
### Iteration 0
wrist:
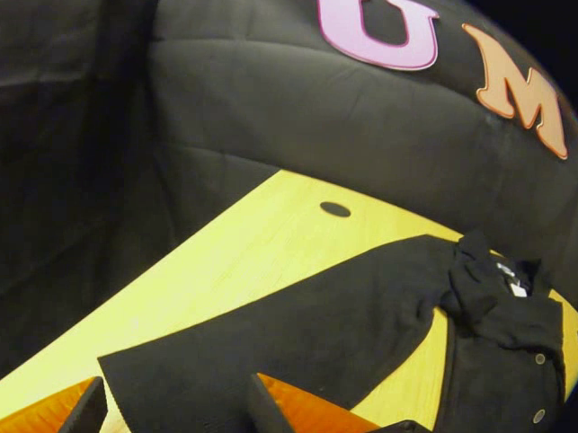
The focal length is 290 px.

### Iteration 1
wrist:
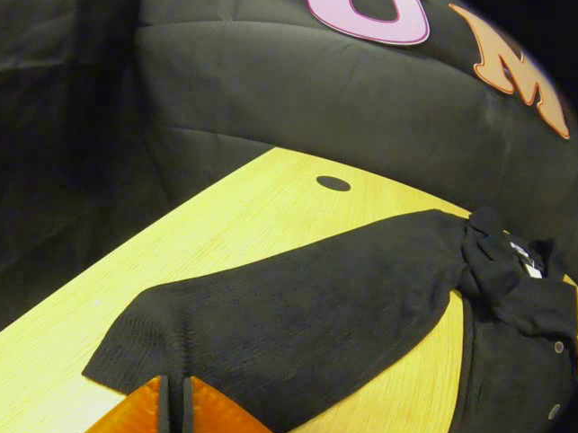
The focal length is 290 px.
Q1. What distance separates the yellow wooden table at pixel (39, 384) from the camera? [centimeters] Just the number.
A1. 7.6

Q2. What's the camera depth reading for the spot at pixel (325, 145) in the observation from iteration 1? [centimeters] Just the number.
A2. 57.4

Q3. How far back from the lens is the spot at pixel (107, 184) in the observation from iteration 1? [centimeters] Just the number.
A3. 50.5

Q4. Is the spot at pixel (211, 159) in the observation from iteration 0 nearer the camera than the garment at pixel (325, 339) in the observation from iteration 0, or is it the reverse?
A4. garment at pixel (325, 339) in the observation from iteration 0

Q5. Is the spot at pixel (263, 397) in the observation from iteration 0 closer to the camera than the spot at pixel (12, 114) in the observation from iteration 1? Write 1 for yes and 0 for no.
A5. 1

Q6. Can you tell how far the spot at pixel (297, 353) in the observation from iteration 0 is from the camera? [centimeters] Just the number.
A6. 17.2

